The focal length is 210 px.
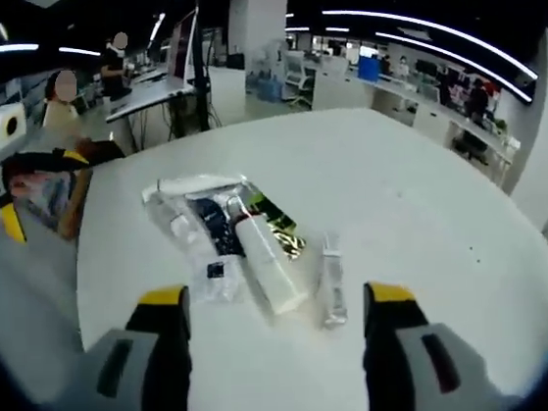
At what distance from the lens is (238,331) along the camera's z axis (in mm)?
188

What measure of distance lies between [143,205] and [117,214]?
59 mm

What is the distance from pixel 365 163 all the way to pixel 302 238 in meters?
0.286

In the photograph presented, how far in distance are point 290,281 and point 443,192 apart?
45.7cm

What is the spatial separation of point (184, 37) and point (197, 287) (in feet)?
2.089

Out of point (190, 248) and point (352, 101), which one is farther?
point (352, 101)

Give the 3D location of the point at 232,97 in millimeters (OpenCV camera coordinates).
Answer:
(-424, -1091, 1851)

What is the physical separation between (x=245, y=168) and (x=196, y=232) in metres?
0.189

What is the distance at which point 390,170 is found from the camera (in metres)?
0.436

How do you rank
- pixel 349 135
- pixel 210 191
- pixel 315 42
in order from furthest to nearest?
pixel 315 42 → pixel 349 135 → pixel 210 191

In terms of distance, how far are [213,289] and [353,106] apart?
2688 millimetres

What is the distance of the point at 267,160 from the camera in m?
0.436

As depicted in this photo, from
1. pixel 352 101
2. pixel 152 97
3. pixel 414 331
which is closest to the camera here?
pixel 414 331

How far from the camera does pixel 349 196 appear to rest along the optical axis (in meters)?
0.357

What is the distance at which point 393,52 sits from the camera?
3414mm

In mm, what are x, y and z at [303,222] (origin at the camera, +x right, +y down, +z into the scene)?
(44, 25, 309)

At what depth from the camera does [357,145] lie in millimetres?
521

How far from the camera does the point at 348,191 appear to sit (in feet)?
1.205

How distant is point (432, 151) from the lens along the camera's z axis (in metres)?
0.568

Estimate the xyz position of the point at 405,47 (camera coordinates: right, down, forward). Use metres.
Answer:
(3.269, -3.864, 3.128)

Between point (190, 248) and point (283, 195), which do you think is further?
point (283, 195)

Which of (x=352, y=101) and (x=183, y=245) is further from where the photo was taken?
(x=352, y=101)

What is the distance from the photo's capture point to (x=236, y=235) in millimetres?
281
